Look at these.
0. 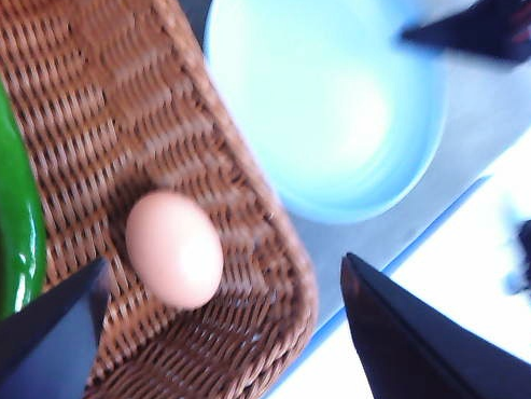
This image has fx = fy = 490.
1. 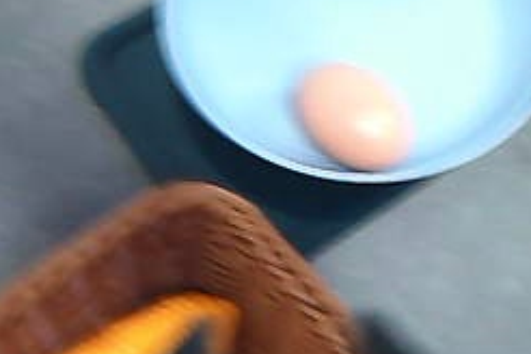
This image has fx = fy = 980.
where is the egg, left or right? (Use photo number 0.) Left
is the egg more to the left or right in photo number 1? Right
